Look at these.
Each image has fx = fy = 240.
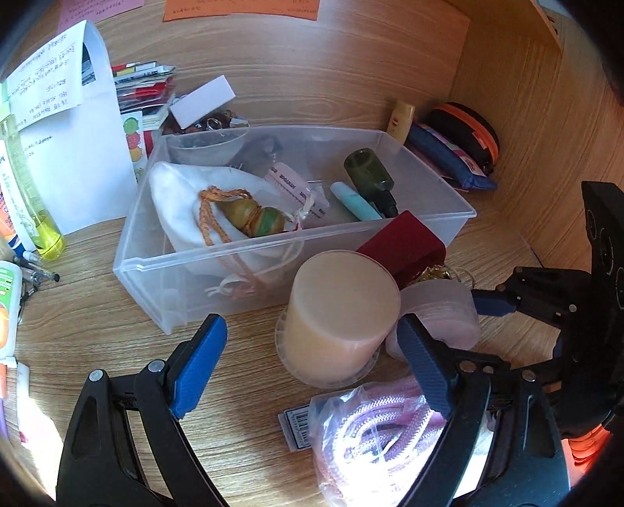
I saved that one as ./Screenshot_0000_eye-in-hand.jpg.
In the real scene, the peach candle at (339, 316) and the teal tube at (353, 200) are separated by 17.0 centimetres, point to point.
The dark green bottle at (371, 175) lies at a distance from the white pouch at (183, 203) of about 19.7 centimetres.
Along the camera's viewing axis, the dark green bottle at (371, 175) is 24.4 centimetres out.
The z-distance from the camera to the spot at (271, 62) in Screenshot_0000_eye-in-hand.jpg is 25.3 centimetres.
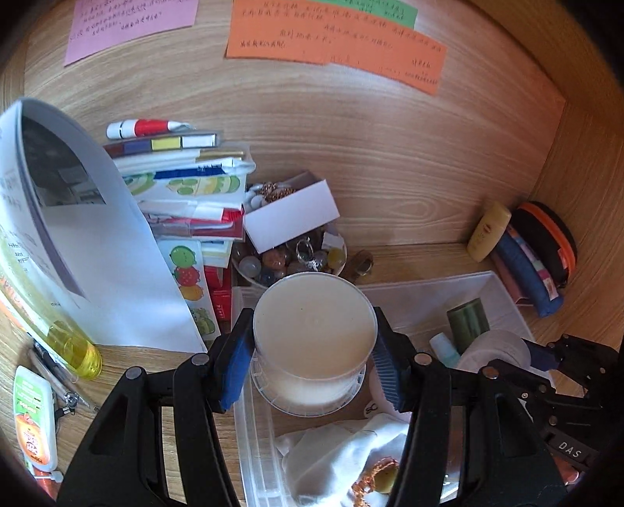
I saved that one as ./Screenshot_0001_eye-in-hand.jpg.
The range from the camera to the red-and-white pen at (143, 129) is 14.2 centimetres.
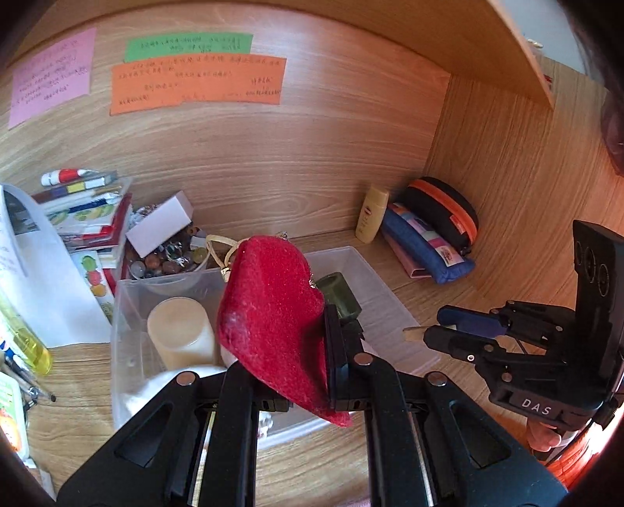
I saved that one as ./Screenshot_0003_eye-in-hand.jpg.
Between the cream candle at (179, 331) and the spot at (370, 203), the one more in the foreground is the cream candle at (179, 331).
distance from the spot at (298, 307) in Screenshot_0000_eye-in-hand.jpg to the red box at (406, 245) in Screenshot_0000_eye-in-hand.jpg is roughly 7.4 centimetres
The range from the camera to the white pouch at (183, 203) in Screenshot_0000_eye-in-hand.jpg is 10.5 centimetres.
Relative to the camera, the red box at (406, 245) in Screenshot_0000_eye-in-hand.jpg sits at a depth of 13.4 centimetres.
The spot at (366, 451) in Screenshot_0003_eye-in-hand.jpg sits 15.9 centimetres from the camera.
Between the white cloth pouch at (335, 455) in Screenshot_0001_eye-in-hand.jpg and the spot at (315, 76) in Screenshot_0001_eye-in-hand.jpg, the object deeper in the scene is the spot at (315, 76) in Screenshot_0001_eye-in-hand.jpg.
